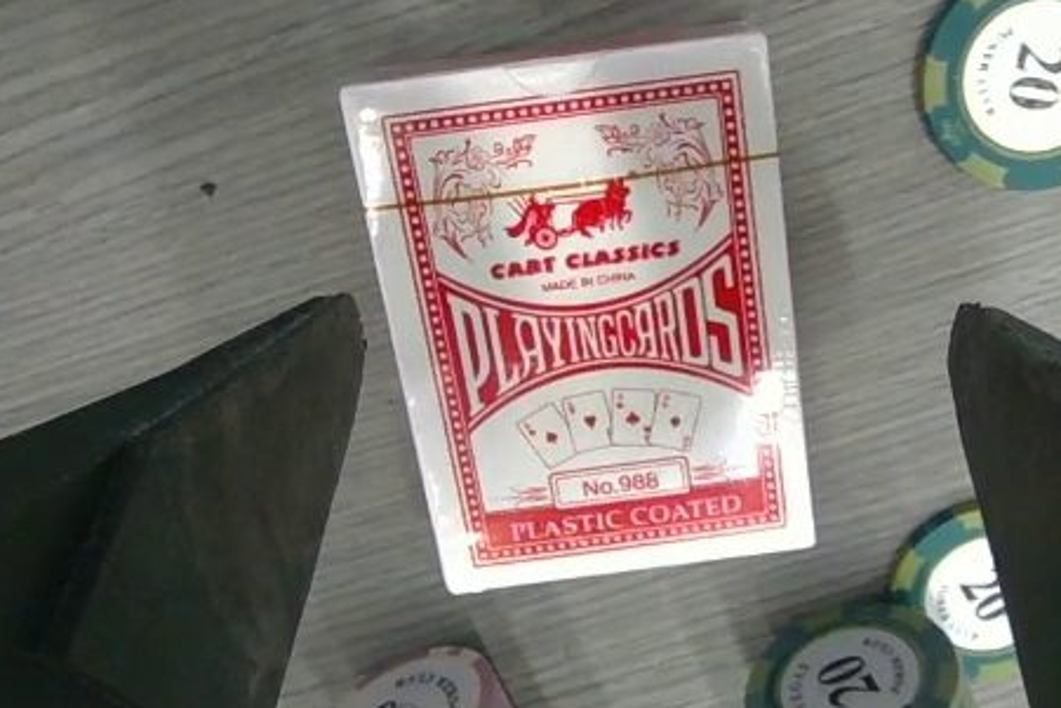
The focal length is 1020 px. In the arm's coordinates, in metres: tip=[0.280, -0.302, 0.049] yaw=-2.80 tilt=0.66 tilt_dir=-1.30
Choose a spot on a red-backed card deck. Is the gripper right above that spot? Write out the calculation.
Red-backed card deck: pixel (570, 175)
Going straight down, the gripper lands at: (645, 301)
Gap right in the picture ~ -0.012 m
Gap up in the picture ~ 0.021 m
Picture right, in the arm's axes = (cos(yaw), sin(yaw)) = (cos(-2.80), sin(-2.80)) = (-0.942, -0.335)
Picture up, in the arm's axes = (-sin(yaw), cos(yaw)) = (0.335, -0.942)
Move = gap right * picture right + gap up * picture up = -0.012 * (-0.942, -0.335) + 0.021 * (0.335, -0.942) = (0.018, -0.016) m
Goal = tip + move = (0.280, -0.302) + (0.018, -0.016) = (0.298, -0.318) m
Distance to move = sqrt(0.018**2 + (-0.016)**2) = 0.024 m
Lined up (within 0.02 m)? 0.024 >= 0.02, so no
